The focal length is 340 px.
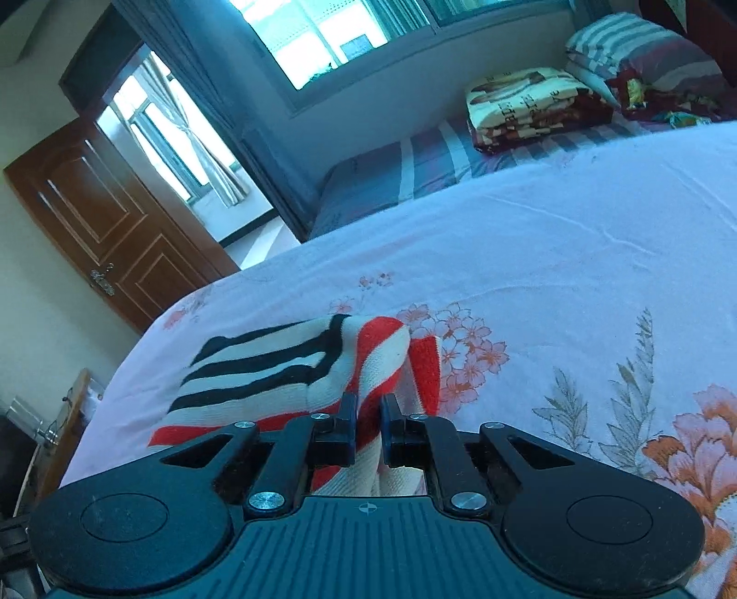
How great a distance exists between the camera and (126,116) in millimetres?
2723

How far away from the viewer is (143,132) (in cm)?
295.5

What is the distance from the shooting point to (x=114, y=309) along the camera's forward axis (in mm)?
1668

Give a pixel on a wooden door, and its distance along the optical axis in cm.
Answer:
(106, 221), 159.2 cm

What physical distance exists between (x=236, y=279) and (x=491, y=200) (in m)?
0.384

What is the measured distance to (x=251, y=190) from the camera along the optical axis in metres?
3.388

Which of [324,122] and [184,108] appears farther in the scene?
[184,108]

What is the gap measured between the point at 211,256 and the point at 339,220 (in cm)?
153.8

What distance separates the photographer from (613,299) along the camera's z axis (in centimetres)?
17.3

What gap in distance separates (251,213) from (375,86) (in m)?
2.494

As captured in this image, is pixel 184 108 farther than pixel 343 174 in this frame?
Yes

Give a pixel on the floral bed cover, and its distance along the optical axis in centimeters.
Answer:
(576, 300), 19.0 centimeters

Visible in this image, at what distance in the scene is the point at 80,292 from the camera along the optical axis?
1484mm

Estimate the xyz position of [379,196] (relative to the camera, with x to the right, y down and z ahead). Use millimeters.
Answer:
(48, -432, 1168)

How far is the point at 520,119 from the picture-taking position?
0.879 m

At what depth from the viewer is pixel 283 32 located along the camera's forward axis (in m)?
1.381

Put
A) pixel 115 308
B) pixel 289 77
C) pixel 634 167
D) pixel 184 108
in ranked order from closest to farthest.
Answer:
1. pixel 634 167
2. pixel 289 77
3. pixel 115 308
4. pixel 184 108

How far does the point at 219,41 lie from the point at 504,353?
195.2 cm

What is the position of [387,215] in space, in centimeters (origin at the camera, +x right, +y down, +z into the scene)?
(2.5, -12.4, 39.9)
